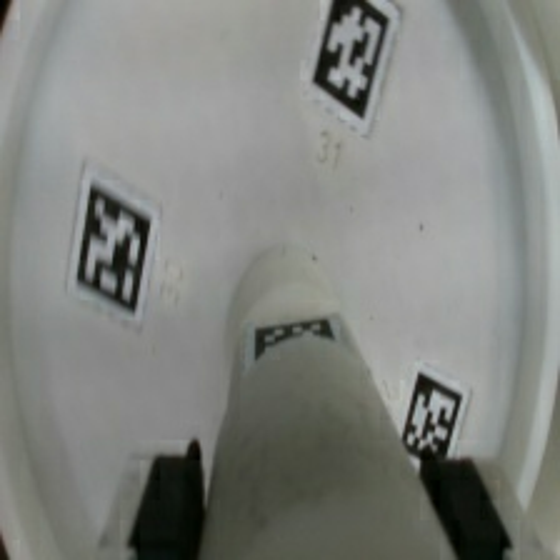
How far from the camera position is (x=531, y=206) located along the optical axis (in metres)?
0.145

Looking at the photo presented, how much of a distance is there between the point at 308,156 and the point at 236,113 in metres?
0.026

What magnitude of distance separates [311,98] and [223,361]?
0.202 ft

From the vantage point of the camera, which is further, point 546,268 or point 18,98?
point 546,268

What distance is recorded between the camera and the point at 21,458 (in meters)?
0.136

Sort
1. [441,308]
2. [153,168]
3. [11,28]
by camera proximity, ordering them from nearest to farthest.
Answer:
[11,28], [153,168], [441,308]

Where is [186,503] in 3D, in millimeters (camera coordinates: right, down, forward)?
(-18, 24, 74)

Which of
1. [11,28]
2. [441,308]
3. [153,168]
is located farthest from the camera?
[441,308]

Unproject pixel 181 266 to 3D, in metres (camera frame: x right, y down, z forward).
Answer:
(-0.036, -0.002, 0.138)

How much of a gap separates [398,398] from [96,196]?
118mm

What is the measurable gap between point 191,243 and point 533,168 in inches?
4.78

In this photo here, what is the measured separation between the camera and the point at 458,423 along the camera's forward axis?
0.528 ft

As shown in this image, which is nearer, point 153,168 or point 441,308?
point 153,168

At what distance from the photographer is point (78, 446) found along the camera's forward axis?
0.144m

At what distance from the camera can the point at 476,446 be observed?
16.3 centimetres

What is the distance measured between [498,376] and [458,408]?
0.017 metres

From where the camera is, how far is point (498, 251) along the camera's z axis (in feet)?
0.496

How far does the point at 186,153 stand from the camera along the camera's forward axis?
13.3 cm

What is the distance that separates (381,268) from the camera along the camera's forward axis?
0.483 ft

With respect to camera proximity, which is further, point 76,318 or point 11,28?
point 76,318

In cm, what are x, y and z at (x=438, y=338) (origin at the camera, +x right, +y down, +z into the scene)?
(6.0, 1.4, 15.4)

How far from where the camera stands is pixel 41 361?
13.7 centimetres
